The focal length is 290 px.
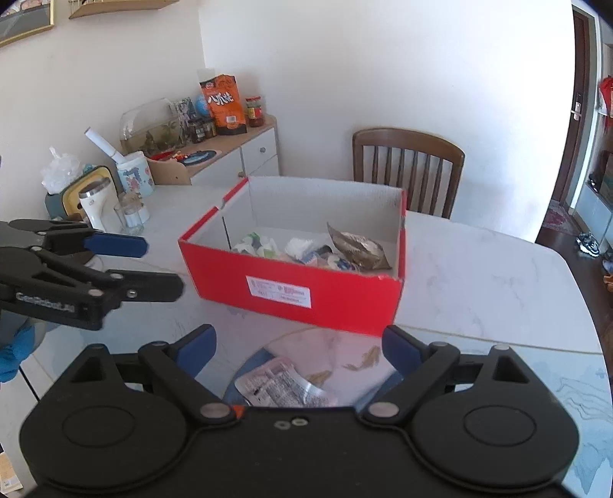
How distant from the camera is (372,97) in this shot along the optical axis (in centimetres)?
97.2

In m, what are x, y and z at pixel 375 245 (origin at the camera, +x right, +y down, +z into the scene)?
(0.108, -0.024, 0.402)

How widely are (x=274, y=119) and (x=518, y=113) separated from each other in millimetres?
1055

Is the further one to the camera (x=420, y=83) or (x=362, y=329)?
(x=420, y=83)

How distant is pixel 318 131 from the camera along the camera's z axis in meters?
1.153

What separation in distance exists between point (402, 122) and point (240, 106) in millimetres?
653

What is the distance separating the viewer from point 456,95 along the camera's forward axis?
83.3 cm

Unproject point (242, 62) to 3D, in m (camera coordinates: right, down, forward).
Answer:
(-0.262, -0.897, 1.036)

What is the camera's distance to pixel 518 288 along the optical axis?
0.379 meters

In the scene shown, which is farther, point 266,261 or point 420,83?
point 420,83

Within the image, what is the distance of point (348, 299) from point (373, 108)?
38.80 inches

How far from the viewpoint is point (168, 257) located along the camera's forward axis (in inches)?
20.14

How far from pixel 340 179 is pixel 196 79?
84.1cm

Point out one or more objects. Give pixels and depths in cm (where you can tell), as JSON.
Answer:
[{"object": "flat foil packet", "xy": [281, 387], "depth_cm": 28.6}, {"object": "round glass mat", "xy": [345, 345]}, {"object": "brown crinkled pouch", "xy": [358, 247], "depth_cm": 40.1}, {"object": "marble table", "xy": [479, 268], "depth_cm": 42.4}]

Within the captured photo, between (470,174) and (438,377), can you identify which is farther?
(470,174)

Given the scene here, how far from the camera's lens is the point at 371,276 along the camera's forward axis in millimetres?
278

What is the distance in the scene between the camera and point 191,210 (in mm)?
648

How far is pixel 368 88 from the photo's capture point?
0.956m
